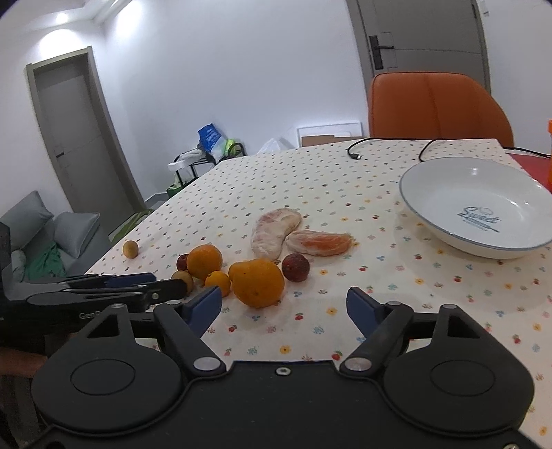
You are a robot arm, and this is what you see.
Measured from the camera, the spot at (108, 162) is 7 feet away.
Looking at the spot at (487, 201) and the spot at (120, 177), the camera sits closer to the spot at (487, 201).
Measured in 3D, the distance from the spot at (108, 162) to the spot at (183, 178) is 3 feet.
